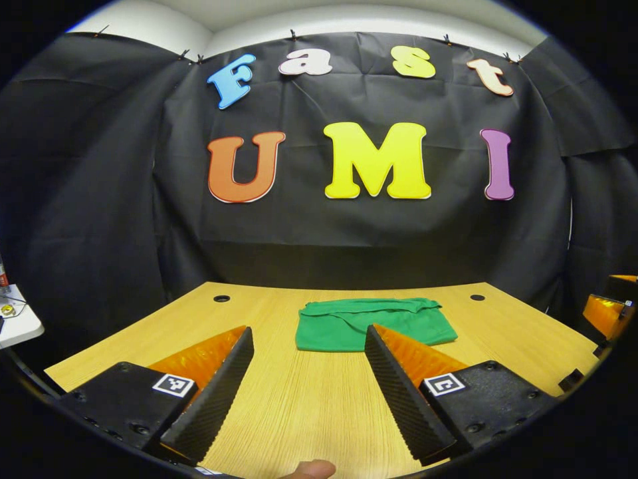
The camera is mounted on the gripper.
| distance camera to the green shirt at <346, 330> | 41.2cm |
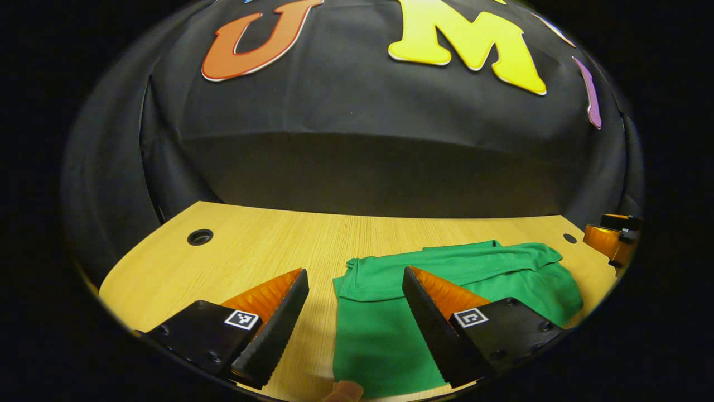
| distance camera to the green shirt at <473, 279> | 20.4cm |
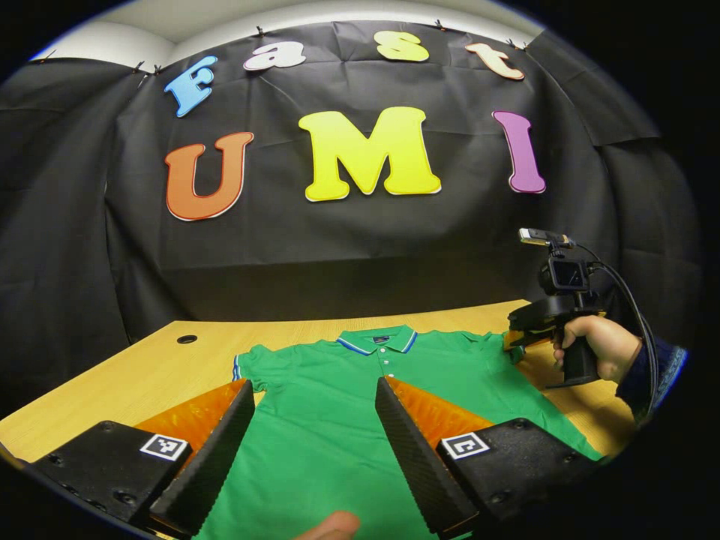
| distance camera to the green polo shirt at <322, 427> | 21.6cm |
